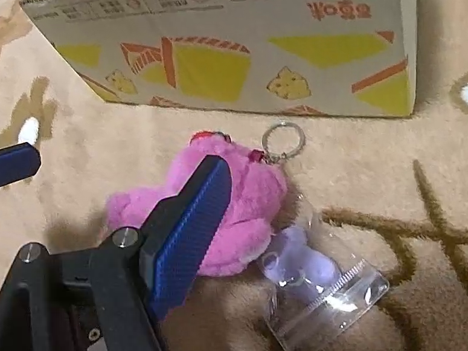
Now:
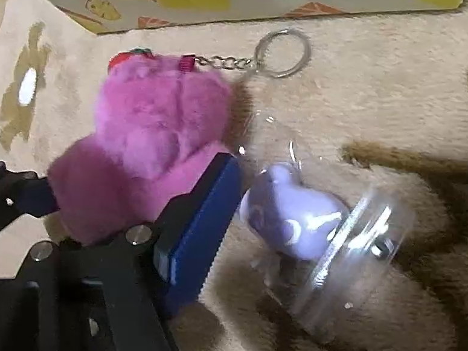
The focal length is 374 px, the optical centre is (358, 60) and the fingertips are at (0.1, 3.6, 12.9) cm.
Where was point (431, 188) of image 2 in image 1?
[385, 240]
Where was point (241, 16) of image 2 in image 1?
[244, 108]
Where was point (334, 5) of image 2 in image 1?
[318, 108]
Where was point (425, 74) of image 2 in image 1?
[383, 162]
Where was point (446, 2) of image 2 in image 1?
[400, 112]
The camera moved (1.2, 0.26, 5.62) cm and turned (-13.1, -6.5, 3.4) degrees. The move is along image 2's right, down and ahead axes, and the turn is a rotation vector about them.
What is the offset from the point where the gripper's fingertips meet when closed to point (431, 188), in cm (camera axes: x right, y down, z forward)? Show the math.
In image 1: (385, 240)
Lens distortion: too large to triangulate
Estimated depth ≈ 11.9 cm
Right of the camera ≈ 2.5 cm
Down from the camera ≈ 4.3 cm
From the fingertips = (right, down, depth) − fingertips = (2.5, 4.3, 11.9) − (0.1, 3.6, 12.9) = (2.4, 0.7, -1.0) cm
Between the fingers? maybe
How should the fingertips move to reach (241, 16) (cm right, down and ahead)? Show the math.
In image 1: (244, 108)
Lens distortion: small
With the camera's turn undone = (244, 108) rotated by (13.1, 6.5, -3.4) degrees = (290, 27)
Shift in x = 290 − 241 = 49 px
Pixels from centre = 290 − 358 = -68 px
Depth = (focal length × move right − pixels from centre × move ahead) / shift = (374 × 1.2 − (-68) × 5.62) / 49 = (448.8 − (-382.16)) / 49 = 830.96 / 49 = 17.0 cm
Right of the camera ≈ -5.5 cm
Down from the camera ≈ -2.1 cm
From the fingertips = (right, down, depth) − fingertips = (-5.5, -2.1, 17.0) − (0.1, 3.6, 12.9) = (-5.6, -5.7, 4.1) cm
Between the fingers? no
